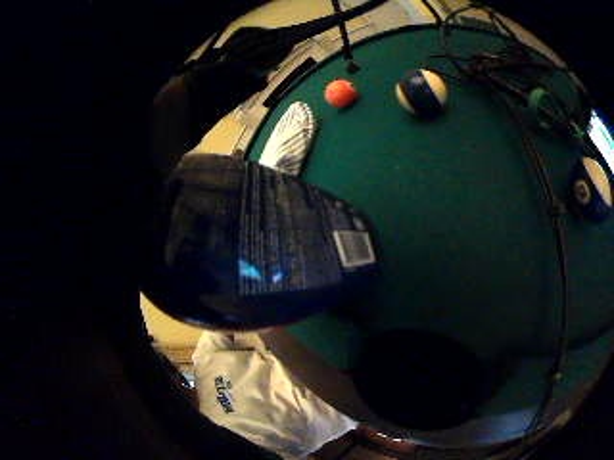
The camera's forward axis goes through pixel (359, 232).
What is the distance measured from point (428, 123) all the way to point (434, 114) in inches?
0.70

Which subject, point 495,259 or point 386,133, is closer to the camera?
point 495,259

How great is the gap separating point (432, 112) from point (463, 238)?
13.7cm

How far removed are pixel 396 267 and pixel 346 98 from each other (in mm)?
287

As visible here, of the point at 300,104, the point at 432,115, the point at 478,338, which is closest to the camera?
the point at 478,338

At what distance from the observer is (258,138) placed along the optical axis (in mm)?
883

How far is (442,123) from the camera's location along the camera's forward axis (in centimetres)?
13.3

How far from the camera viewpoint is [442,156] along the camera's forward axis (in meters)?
0.130

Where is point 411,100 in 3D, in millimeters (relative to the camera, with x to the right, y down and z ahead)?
(54, -137, 120)

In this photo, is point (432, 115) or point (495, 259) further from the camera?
point (432, 115)

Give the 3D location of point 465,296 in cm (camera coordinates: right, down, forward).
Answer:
(8.2, 5.0, 9.8)

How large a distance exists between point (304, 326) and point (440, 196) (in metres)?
0.245

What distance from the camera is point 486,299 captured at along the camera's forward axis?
8.7 centimetres

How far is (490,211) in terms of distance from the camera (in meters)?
0.098

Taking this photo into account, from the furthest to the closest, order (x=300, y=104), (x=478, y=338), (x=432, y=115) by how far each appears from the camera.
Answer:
(x=300, y=104)
(x=432, y=115)
(x=478, y=338)

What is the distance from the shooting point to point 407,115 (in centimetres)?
16.2

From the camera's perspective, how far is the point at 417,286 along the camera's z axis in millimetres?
123

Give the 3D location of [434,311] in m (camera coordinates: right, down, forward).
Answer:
(0.061, 0.065, 0.109)

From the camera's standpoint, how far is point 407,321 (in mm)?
120

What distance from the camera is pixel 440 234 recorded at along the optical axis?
0.121 meters

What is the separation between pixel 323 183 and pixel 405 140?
133 mm

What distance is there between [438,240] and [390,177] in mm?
83

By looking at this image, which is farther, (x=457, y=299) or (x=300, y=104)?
(x=300, y=104)
